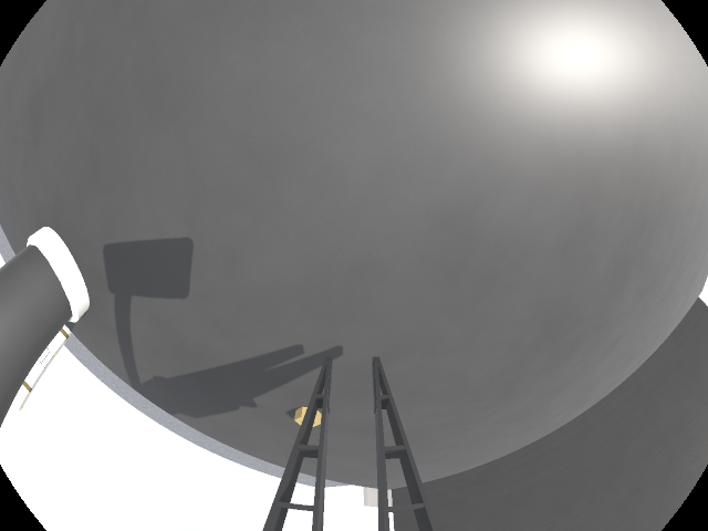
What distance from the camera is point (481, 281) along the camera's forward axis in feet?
0.395

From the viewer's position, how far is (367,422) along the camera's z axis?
0.200 metres

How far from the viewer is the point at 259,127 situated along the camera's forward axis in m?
0.083

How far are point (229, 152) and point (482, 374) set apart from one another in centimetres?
21.5

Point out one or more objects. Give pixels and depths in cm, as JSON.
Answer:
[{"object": "nut", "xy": [301, 413], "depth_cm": 17.9}]

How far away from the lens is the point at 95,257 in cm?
11.0

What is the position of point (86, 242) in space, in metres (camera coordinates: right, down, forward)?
(-0.185, -0.016, 0.104)

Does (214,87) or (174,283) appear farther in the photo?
(174,283)

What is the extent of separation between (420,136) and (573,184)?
88mm

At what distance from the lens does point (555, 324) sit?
0.467ft

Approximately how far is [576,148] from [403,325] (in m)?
0.135

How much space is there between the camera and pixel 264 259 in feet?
0.370

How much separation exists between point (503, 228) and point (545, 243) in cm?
3.3

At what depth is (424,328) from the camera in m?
0.136

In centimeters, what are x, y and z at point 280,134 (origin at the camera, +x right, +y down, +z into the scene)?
(-2.8, -5.0, 8.5)

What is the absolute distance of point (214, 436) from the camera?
0.253m

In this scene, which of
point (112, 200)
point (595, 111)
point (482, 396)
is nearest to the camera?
point (595, 111)
